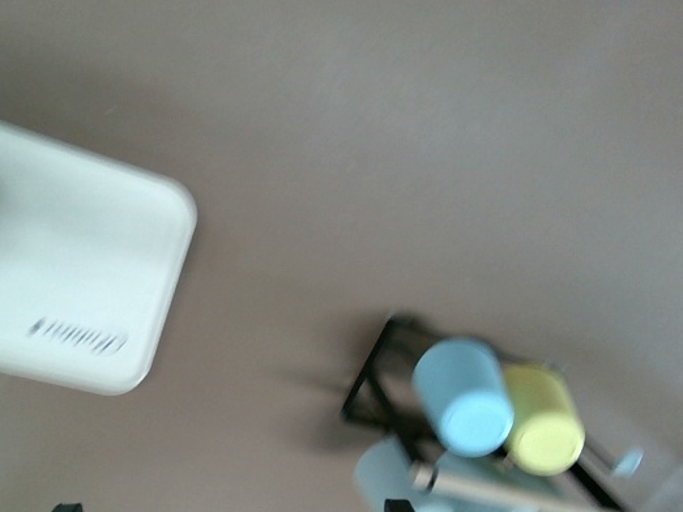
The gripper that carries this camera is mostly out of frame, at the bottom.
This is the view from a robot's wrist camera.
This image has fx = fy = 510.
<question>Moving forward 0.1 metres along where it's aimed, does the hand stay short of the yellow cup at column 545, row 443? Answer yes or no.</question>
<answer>yes</answer>
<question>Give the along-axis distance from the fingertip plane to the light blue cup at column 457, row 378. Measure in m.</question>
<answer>0.243 metres</answer>
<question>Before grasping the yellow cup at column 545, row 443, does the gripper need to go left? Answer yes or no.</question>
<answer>no</answer>
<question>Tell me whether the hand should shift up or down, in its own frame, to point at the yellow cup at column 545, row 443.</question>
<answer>down</answer>
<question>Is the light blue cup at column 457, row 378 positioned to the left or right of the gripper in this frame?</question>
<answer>right</answer>
